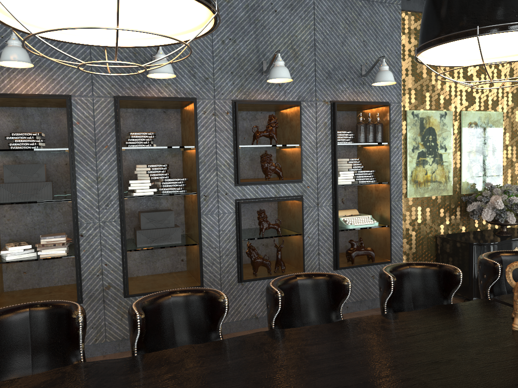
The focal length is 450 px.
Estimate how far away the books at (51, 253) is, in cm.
399.5
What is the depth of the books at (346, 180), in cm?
501.4
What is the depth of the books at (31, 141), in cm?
392.0
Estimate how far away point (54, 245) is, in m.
3.985
